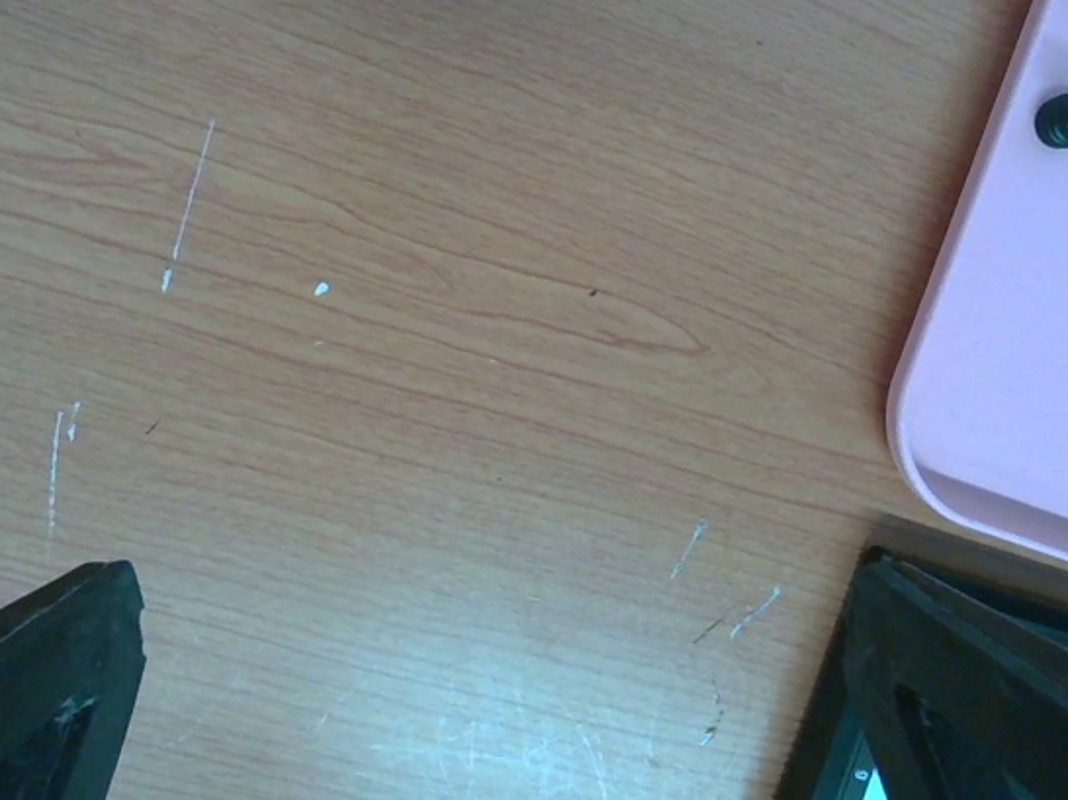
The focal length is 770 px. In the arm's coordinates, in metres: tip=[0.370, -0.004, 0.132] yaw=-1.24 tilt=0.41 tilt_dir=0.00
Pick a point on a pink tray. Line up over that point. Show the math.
Pink tray: at (1008, 388)
Going straight down, the gripper lands at: (435, 437)
Offset right in the picture ≈ 0.174 m
Offset up in the picture ≈ 0.011 m
Picture right, in the arm's axes = (cos(yaw), sin(yaw)) = (cos(-1.24), sin(-1.24)) = (0.325, -0.946)
Picture up, in the arm's axes = (-sin(yaw), cos(yaw)) = (0.946, 0.325)
Move = offset right * picture right + offset up * picture up = 0.174 * (0.325, -0.946) + 0.011 * (0.946, 0.325) = (0.067, -0.161) m
New position = tip + move = (0.370, -0.004) + (0.067, -0.161) = (0.437, -0.165) m
Distance to move = sqrt(0.067^2 + (-0.161)^2) = 0.174 m
Already lined up (within 0.02 m)? 0.174 >= 0.02, so no
